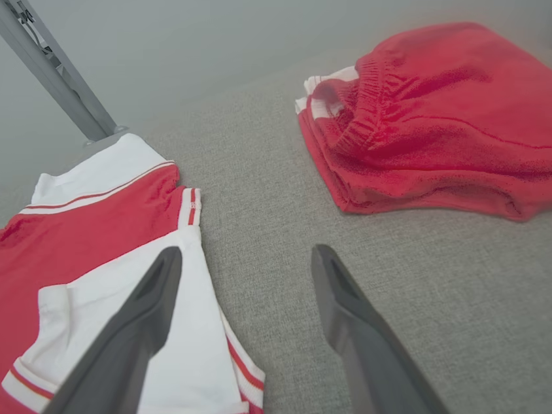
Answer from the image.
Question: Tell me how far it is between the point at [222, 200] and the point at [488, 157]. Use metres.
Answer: about 0.164 metres

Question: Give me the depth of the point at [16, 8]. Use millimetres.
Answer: about 465 millimetres

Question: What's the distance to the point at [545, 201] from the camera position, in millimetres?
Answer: about 172 millimetres

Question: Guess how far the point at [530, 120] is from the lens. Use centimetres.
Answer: about 18.9 centimetres

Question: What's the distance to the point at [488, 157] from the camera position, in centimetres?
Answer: about 17.8 centimetres

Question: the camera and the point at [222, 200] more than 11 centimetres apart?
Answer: yep

